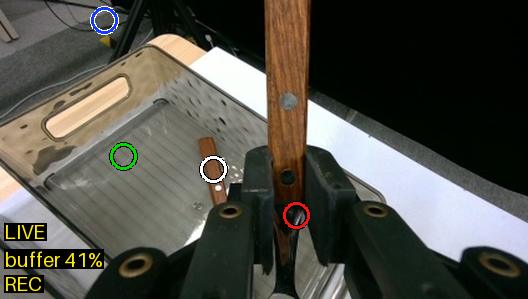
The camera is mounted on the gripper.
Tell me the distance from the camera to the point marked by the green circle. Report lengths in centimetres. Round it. 28 cm
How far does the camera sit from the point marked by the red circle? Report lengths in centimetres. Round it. 9 cm
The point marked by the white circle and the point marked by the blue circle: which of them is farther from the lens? the point marked by the blue circle
